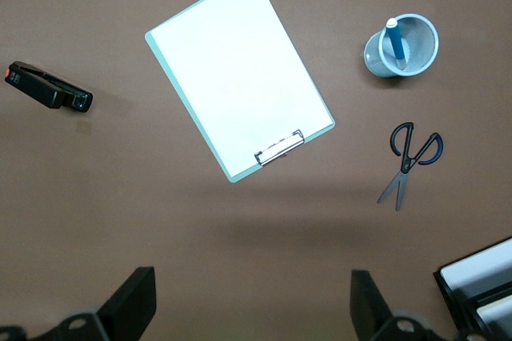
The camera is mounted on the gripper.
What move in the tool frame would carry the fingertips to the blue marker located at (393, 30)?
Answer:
18.2 cm to the right, 20.4 cm up, 34.1 cm forward.
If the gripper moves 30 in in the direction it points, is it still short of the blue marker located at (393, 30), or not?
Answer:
Nope.
